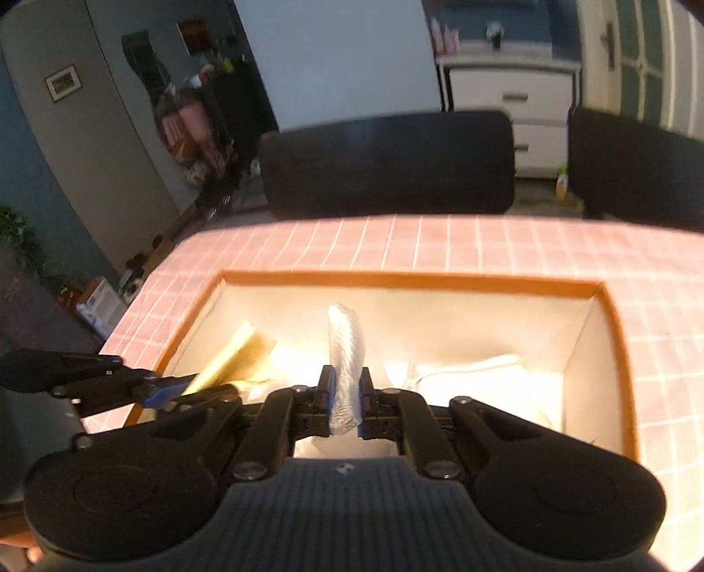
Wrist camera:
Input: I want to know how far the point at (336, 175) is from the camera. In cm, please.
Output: It's 49 cm away.
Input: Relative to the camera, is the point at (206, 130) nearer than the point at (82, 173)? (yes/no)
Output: No
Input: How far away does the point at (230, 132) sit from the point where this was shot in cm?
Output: 244 cm or so.
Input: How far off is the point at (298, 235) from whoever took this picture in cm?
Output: About 50 cm from the camera.
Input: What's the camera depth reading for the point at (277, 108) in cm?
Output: It's about 157 cm away.
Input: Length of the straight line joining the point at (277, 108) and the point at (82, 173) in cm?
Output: Just about 136 cm.
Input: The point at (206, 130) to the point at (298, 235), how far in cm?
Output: That's roughly 243 cm.
